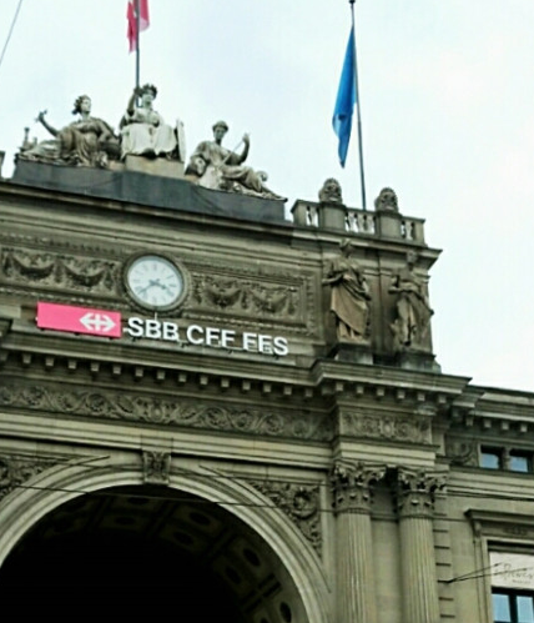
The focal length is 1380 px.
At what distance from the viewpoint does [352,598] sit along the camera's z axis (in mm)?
34565

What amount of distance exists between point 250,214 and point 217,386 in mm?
5962

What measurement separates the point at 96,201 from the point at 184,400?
5930mm

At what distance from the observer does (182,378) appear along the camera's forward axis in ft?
116

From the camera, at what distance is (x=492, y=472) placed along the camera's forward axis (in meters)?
39.1

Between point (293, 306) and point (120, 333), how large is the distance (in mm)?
5265

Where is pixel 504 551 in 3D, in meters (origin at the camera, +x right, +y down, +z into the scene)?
(6.60, 6.66, 38.56)

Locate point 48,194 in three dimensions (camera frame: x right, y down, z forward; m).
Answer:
(-5.82, -3.12, 36.79)

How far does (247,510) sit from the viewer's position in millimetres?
35326

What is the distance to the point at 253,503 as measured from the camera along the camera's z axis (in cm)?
3541

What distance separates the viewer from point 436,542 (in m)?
37.2

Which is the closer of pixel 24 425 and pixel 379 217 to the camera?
pixel 24 425

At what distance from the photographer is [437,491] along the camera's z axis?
36.8m

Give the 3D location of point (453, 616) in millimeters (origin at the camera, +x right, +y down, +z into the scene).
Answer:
(4959, 8087, 36702)

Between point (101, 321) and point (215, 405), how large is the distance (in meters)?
3.64

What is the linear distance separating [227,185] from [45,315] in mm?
7435

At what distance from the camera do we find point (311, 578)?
116 feet

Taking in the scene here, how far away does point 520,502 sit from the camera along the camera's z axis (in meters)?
39.2

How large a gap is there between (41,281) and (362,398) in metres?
8.95
